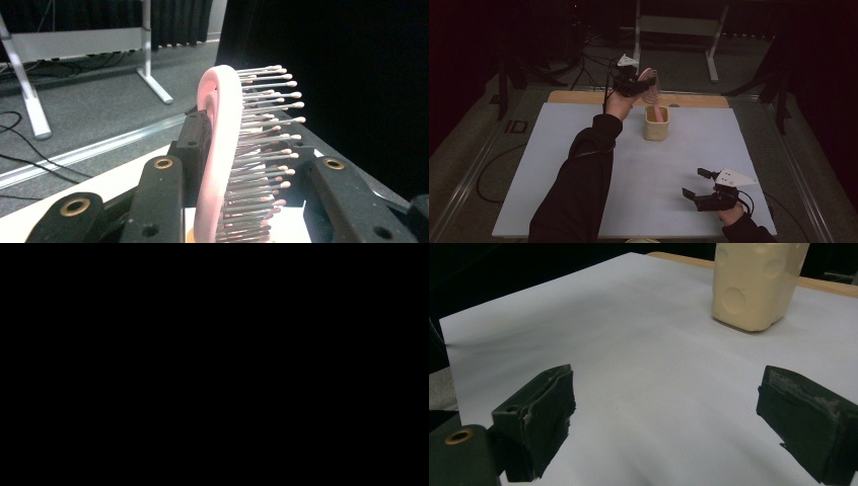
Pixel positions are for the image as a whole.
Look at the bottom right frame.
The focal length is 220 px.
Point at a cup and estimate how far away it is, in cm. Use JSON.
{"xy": [755, 284], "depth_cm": 24.0}
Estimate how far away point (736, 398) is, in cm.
21.4
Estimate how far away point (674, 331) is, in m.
0.313
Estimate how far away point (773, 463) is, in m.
0.165
